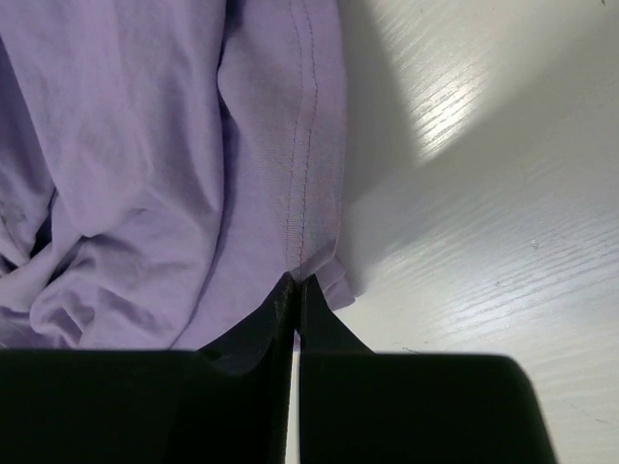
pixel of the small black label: Not in frame
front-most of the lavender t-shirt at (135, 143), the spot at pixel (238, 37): spot at pixel (238, 37)
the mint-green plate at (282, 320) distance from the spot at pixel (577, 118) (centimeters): Not visible
